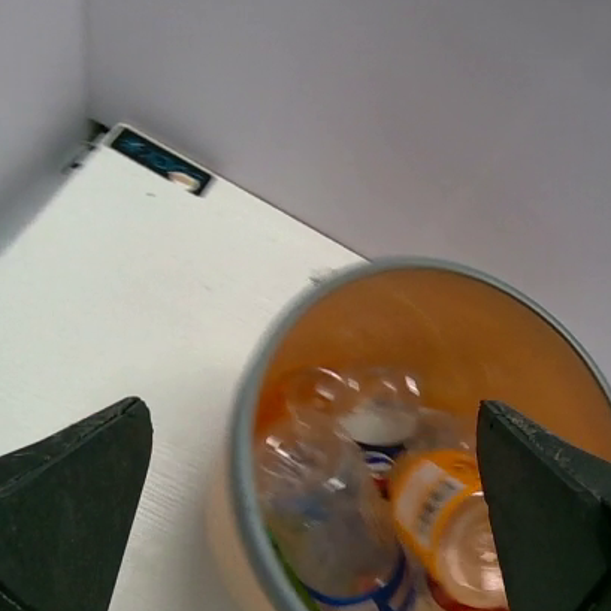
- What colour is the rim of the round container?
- Grey
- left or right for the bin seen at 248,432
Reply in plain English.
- Left, no doubt.
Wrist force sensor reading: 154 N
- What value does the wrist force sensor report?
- 154 N
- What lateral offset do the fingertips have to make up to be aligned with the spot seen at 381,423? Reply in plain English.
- Probably 0.037 meters right.
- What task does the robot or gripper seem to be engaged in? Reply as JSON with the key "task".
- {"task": "picking up items from, or placing them into, a round container"}
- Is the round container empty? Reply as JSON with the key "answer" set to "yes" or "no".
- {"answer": "no"}
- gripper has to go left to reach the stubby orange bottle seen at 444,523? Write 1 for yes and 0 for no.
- 0
